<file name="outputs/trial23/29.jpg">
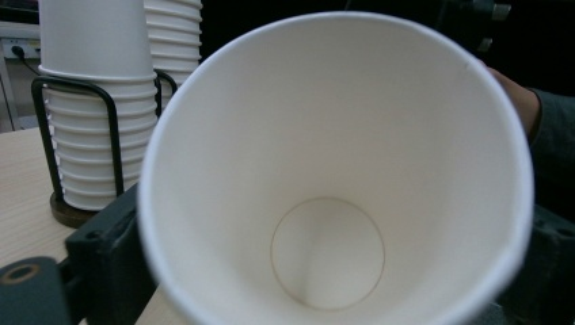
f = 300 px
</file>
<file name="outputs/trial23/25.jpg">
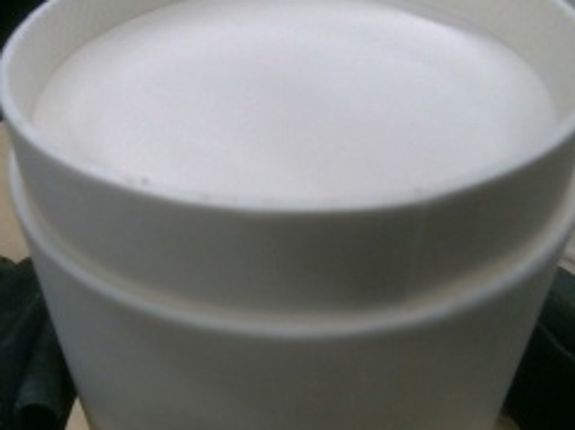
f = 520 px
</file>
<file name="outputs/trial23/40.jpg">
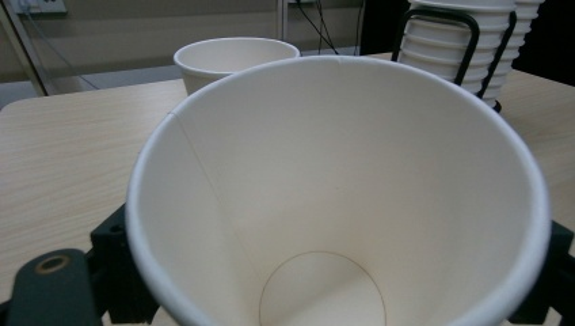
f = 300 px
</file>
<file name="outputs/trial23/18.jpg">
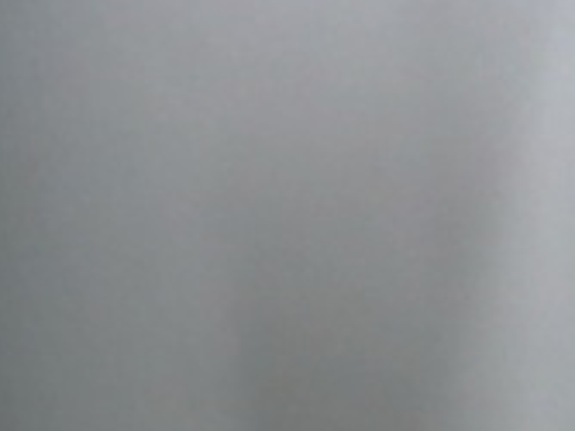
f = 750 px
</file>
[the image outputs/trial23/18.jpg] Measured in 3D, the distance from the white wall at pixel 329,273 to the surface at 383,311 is 0.2 inches.
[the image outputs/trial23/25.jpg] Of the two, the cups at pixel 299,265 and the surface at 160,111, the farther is the surface at 160,111.
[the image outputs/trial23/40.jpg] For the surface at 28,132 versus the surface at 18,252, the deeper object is the surface at 28,132.
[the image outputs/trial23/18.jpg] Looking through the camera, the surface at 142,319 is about 2.2 inches away.
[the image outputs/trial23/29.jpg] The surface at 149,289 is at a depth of 2.9 inches.
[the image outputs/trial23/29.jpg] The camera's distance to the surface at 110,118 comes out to 9.2 inches.
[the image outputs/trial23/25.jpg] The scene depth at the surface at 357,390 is 2.0 inches.
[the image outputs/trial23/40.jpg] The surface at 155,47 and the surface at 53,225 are 60.8 inches apart.
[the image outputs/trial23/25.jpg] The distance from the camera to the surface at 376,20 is 3.1 inches.
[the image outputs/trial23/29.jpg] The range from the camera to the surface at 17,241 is 9.5 inches.
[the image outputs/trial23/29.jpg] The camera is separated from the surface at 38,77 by 9.0 inches.
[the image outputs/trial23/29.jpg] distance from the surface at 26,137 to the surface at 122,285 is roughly 20.1 inches
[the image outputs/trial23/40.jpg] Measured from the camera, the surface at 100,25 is 54.6 inches away.
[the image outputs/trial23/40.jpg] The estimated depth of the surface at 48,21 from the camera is 51.6 inches.
